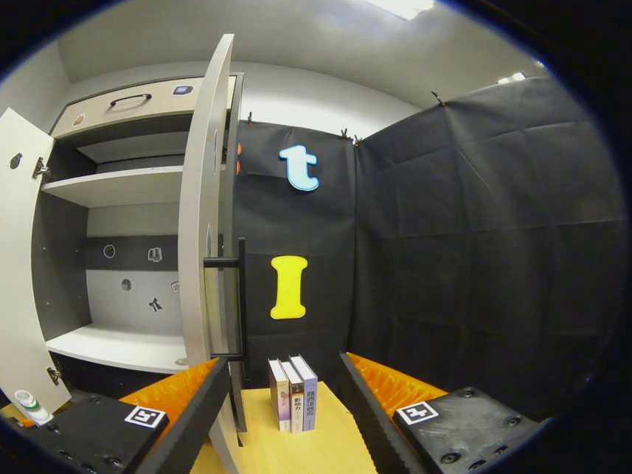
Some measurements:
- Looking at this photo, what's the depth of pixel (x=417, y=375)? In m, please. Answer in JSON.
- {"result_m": 0.768}
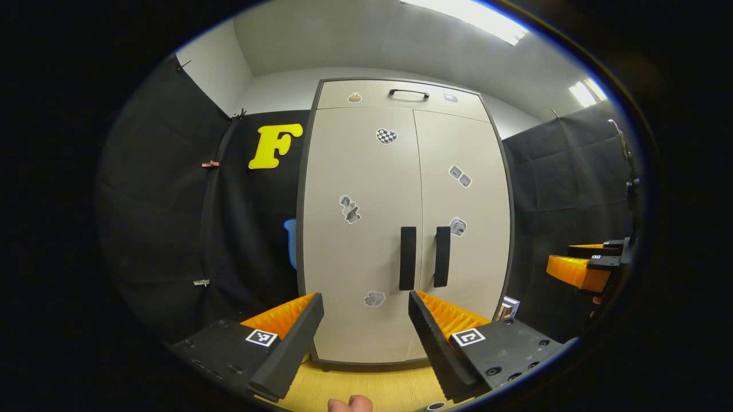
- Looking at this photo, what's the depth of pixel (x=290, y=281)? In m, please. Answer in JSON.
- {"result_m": 0.823}
